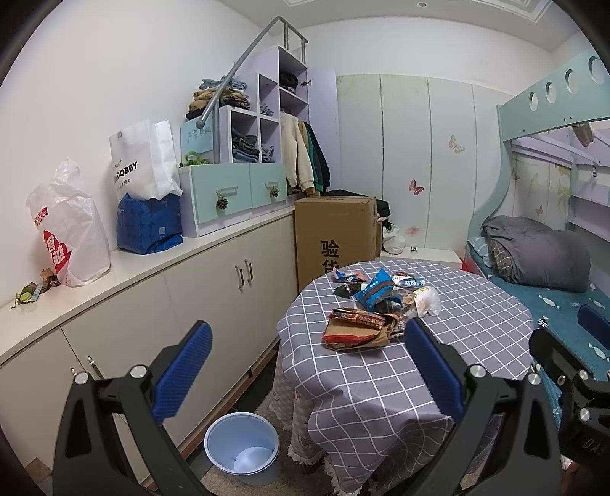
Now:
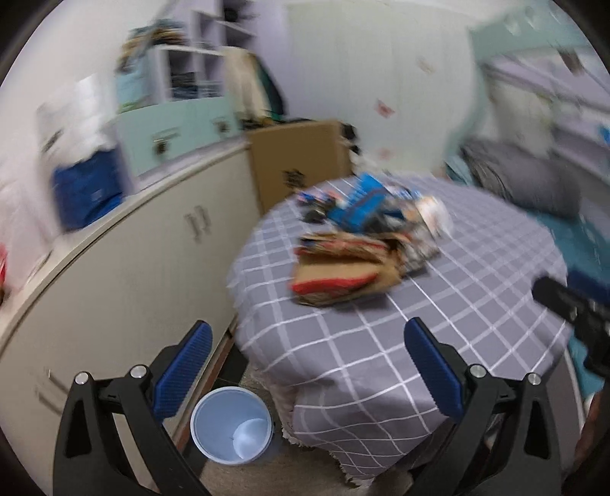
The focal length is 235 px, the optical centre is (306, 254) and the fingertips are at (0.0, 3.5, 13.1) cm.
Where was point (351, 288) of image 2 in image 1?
[359, 342]
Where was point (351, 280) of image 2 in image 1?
[360, 337]
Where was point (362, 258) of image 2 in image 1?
[368, 325]
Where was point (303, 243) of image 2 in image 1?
[334, 312]
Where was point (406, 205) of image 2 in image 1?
[406, 293]
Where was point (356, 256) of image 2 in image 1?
[365, 324]
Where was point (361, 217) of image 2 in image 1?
[373, 299]
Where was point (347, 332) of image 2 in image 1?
[353, 367]
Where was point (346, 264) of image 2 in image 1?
[358, 328]
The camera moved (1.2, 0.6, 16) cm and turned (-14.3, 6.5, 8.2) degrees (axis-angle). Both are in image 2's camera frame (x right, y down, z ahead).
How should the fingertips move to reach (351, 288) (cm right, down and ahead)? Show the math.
In image 1: (359, 342)
Lens distortion: too large to triangulate
Depth by eye ≈ 21.4 cm
Right of the camera = (x − centre x) × depth / focal length = (351 − 306) × 21.4 / 235 = 4.1 cm
Down from the camera = (y − centre y) × depth / focal length = (288 − 254) × 21.4 / 235 = 3.1 cm
Offset = (right, down, depth) − fingertips = (4.1, 3.1, 21.4) − (0.0, 3.5, 13.1) = (4.1, -0.4, 8.3) cm
If I closed now, would that point be between the fingertips? no
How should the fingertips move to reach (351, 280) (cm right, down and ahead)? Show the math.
In image 1: (360, 337)
Lens distortion: too large to triangulate
Depth by eye ≈ 20.8 cm
Right of the camera = (x − centre x) × depth / focal length = (351 − 306) × 20.8 / 235 = 4.0 cm
Down from the camera = (y − centre y) × depth / focal length = (280 − 254) × 20.8 / 235 = 2.3 cm
Offset = (right, down, depth) − fingertips = (4.0, 2.3, 20.8) − (0.0, 3.5, 13.1) = (4.0, -1.2, 7.7) cm
If I closed now, would that point be between the fingertips? no
